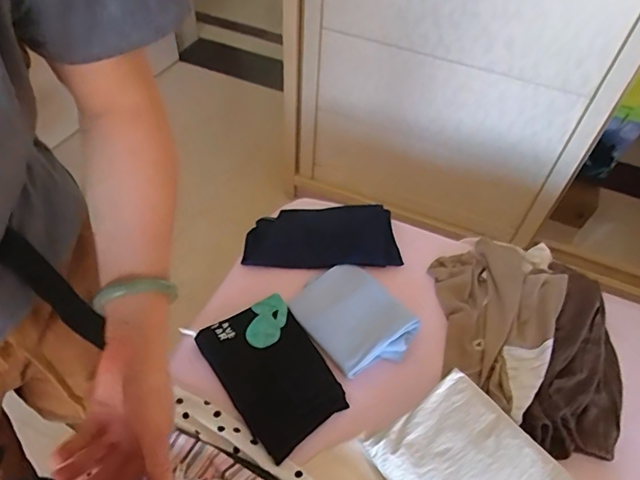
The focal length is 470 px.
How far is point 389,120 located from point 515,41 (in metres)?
0.431

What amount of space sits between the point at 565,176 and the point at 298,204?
76.0cm

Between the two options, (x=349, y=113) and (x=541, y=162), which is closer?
(x=541, y=162)

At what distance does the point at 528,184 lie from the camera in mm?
1318

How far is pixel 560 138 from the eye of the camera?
115.5 centimetres

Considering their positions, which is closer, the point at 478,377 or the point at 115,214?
the point at 115,214

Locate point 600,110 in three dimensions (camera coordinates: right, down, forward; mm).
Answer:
(609, -280, 1026)

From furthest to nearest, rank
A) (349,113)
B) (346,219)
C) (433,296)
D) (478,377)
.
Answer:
(349,113), (346,219), (433,296), (478,377)

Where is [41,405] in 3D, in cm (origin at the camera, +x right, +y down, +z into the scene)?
(-38.2, 22.8, 64.8)

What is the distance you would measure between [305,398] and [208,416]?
0.157m

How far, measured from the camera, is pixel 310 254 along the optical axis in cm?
96.3

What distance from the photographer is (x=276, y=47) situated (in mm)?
1918

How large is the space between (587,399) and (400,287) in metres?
0.358

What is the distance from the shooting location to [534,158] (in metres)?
1.232

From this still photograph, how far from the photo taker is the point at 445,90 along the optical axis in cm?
123.9

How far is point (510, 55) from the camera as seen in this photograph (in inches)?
42.05

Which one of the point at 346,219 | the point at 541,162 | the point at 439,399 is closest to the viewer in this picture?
the point at 439,399

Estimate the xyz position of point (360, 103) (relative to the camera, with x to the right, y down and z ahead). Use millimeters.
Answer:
(120, -399, 1381)

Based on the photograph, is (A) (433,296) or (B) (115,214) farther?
(A) (433,296)

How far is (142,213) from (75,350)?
278mm

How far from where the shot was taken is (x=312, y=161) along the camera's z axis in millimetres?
1555

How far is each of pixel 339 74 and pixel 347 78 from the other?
2.3 centimetres

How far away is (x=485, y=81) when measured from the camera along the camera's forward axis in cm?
115.1
